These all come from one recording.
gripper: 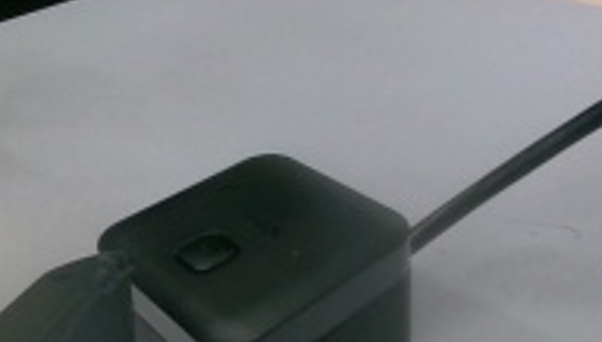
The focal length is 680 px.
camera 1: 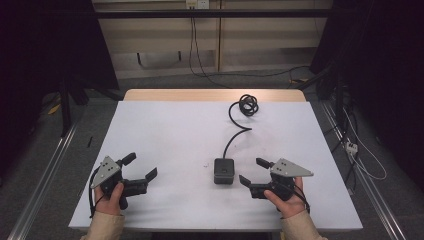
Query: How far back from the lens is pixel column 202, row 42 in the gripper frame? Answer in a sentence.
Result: Seen from the camera, pixel column 202, row 42 in the gripper frame lies at a depth of 0.446 m.
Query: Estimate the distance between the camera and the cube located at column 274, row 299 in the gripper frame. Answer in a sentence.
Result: The depth at the cube located at column 274, row 299 in the gripper frame is 0.141 m.
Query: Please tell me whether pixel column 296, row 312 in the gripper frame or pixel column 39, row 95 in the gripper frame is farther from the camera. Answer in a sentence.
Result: Of the two, pixel column 296, row 312 in the gripper frame and pixel column 39, row 95 in the gripper frame, the farther is pixel column 39, row 95 in the gripper frame.
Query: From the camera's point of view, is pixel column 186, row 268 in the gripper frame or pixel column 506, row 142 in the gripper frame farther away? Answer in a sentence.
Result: Checking pixel column 506, row 142 in the gripper frame against pixel column 186, row 268 in the gripper frame, the farther from the camera turns out to be pixel column 506, row 142 in the gripper frame.
